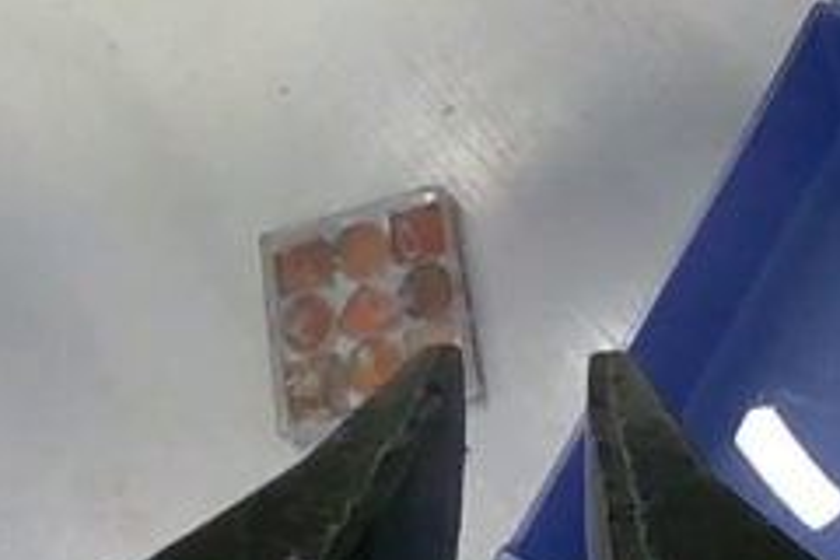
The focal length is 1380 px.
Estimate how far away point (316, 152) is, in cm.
47.4
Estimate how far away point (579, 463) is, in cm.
34.2
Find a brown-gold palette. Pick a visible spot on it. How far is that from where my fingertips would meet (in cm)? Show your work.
Where the fingertips would meet: at (519, 384), depth ≈ 14.9 cm
Brown-gold palette: at (369, 285), depth ≈ 44.6 cm
Forward = object depth - fingertip depth = 44.6 - 14.9 = 29.7 cm
Right of the fingertips ≈ -6.0 cm
Down from the fingertips ≈ 0.6 cm
Straight-line distance = sqrt(forward^2 + right^2 + down^2) = sqrt(29.7^2 + (-6.0)^2 + 0.6^2) = 30.3 cm
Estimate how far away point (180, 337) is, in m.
0.46
